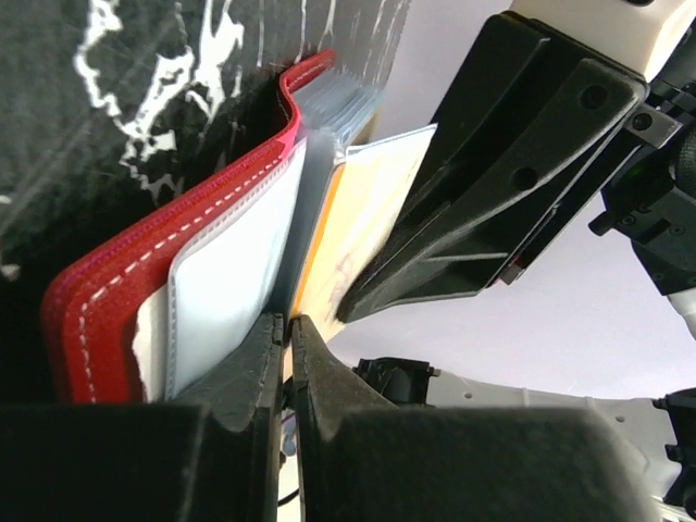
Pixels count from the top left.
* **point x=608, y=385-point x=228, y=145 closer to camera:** point x=228, y=145
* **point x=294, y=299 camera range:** 134 mm
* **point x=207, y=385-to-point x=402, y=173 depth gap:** 68 mm
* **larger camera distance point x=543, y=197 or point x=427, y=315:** point x=427, y=315
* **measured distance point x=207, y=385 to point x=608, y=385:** 800 mm
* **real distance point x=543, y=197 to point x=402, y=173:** 57 mm
